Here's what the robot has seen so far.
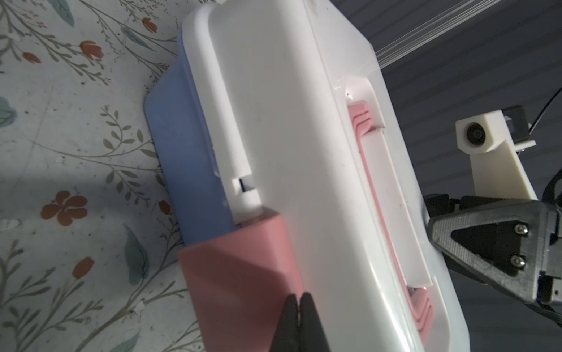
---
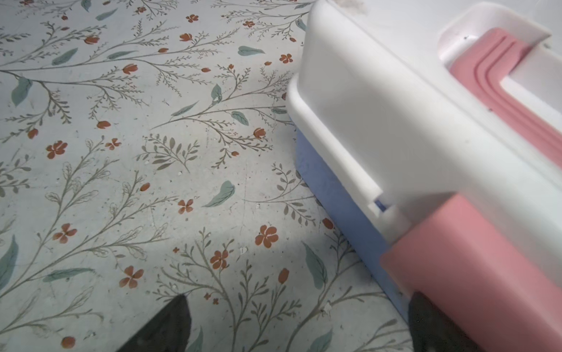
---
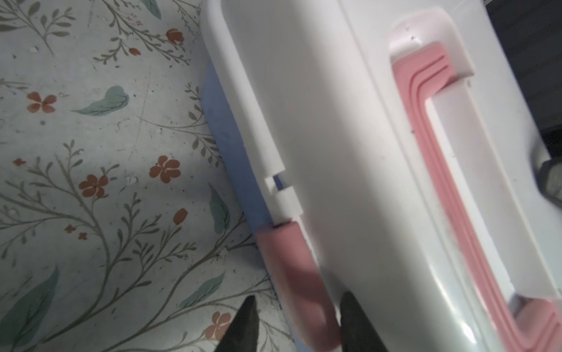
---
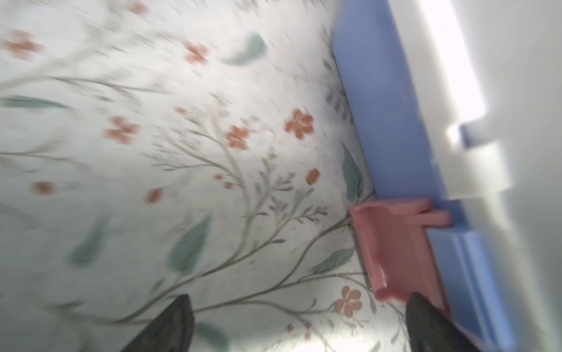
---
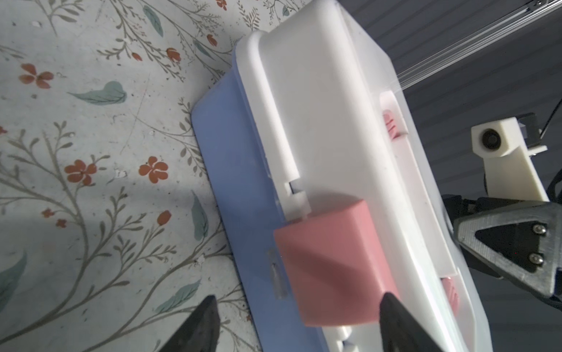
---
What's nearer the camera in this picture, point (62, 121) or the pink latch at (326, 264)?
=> the pink latch at (326, 264)
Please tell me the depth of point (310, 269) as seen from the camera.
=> approx. 0.117 meters
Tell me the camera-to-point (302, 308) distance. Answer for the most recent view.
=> approx. 0.123 meters
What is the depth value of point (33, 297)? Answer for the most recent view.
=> approx. 0.110 meters
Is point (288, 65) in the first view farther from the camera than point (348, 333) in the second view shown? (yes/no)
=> no
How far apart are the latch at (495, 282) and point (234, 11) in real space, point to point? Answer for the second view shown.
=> approx. 0.381 meters
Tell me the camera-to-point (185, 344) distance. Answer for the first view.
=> approx. 0.155 meters
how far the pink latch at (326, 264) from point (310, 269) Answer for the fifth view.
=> approx. 0.009 meters
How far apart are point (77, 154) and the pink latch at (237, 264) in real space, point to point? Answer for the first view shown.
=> approx. 0.111 meters
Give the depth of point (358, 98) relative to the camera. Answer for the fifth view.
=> approx. 0.114 meters
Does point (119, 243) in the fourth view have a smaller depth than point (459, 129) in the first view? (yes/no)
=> yes
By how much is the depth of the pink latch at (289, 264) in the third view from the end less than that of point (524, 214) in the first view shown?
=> 0.061 meters
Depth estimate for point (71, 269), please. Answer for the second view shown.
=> approx. 0.177 meters
